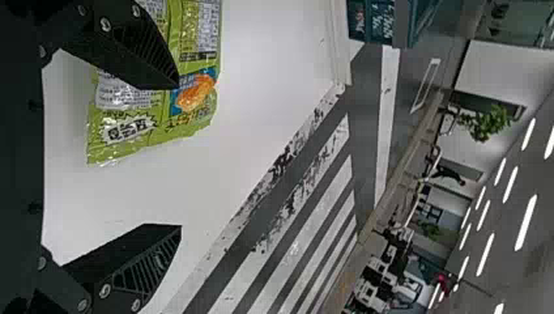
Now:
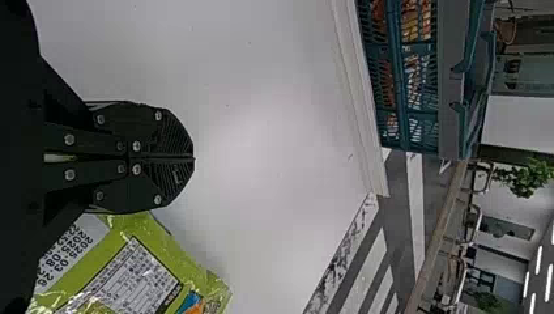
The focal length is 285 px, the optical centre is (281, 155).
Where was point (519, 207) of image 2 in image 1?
[474, 153]
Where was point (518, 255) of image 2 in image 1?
[464, 194]
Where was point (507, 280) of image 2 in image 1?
[451, 214]
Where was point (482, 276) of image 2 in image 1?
[432, 210]
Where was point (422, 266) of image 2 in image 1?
[382, 195]
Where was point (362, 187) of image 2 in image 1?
[329, 74]
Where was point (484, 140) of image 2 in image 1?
[457, 86]
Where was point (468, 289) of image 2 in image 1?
[418, 220]
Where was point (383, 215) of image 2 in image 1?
[352, 143]
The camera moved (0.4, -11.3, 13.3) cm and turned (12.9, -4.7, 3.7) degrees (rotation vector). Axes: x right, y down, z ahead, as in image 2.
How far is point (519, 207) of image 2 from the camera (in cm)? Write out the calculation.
Match in image 1: (474, 153)
Lens distortion: small
With the camera's turn undone = (474, 153) rotated by (-12.9, 4.7, -3.7) degrees = (516, 206)
Parallax in x = 516 − 519 = -3 px, too small to triangulate
Estimated depth ≈ 1045.5 cm
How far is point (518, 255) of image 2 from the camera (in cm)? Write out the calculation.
Match in image 1: (464, 194)
Lens distortion: small
With the camera's turn undone = (464, 194) rotated by (-12.9, 4.7, -3.7) degrees = (515, 253)
Parallax in x = 515 − 518 = -3 px, too small to triangulate
Estimated depth ≈ 1179.8 cm
